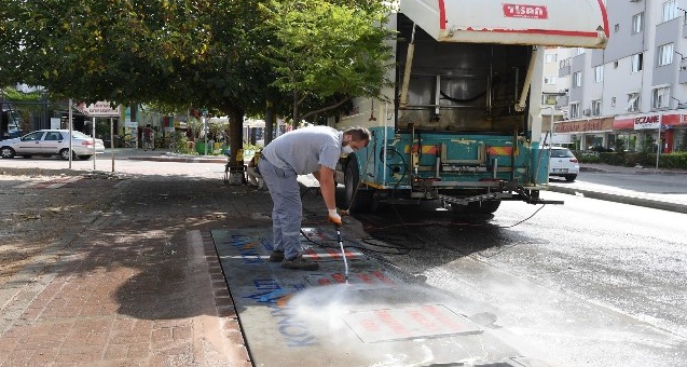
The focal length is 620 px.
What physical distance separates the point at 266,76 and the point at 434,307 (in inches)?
351

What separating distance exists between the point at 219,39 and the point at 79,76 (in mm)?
3000

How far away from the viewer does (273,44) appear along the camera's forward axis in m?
12.7

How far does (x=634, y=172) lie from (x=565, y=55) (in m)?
35.2

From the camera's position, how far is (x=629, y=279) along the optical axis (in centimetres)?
636

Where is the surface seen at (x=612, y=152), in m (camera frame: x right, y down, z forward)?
(17.65, -2.02, 40.80)

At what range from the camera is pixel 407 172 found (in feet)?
30.0

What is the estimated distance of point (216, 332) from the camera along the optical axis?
433cm

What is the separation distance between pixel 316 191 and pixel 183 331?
8.18 metres

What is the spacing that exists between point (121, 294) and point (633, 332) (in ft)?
13.5

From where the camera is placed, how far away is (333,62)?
1038 cm

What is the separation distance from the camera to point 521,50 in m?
9.68

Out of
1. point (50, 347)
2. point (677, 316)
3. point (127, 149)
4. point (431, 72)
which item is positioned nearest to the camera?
point (50, 347)

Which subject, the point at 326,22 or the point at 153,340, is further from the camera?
the point at 326,22

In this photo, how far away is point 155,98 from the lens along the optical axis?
14335mm

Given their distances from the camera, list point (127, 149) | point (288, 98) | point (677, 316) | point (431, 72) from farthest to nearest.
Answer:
point (127, 149), point (288, 98), point (431, 72), point (677, 316)

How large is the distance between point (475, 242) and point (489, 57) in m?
3.52

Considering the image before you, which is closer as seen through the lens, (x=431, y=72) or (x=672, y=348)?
(x=672, y=348)

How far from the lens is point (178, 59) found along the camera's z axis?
41.3 ft

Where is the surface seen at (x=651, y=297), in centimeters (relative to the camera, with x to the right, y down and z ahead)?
(281, 104, 564)

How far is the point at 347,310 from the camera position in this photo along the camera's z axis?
4.87 m

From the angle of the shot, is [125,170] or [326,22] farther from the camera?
[125,170]

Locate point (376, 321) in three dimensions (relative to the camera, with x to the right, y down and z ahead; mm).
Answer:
(247, 1017, 4591)
